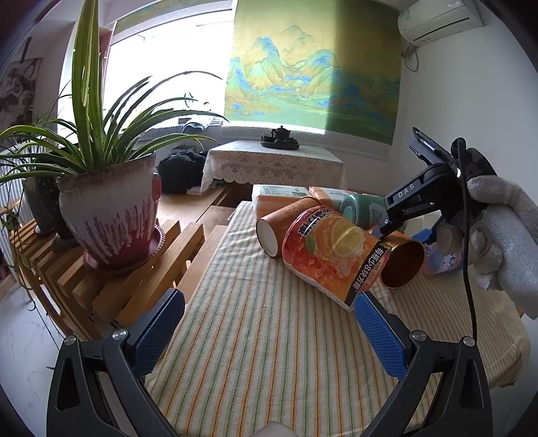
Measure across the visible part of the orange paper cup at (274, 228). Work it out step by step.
Actual span ~ 8.2 cm
Opposite edges: (261, 246), (298, 200)
Span in pixels = sqrt((298 - 261)**2 + (246 - 200)**2) = 59 px
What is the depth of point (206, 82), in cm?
138.2
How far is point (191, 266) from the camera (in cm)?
27.4
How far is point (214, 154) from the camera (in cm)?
101.3
